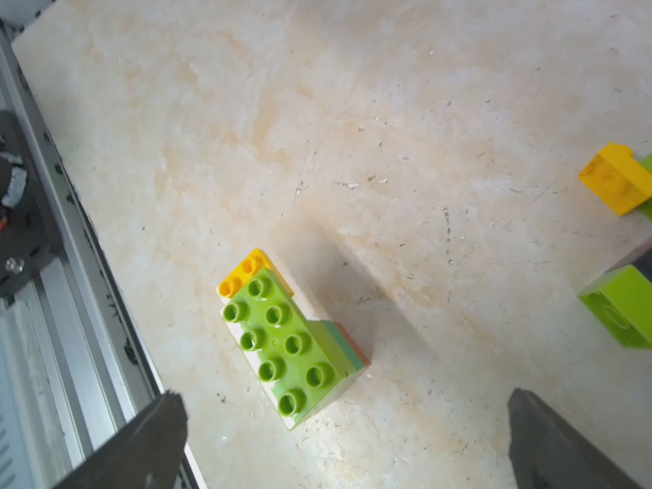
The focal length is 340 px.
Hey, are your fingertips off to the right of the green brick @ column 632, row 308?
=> No
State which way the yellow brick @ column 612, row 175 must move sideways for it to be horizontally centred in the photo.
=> Left
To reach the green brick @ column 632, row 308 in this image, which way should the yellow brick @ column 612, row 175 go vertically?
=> Down
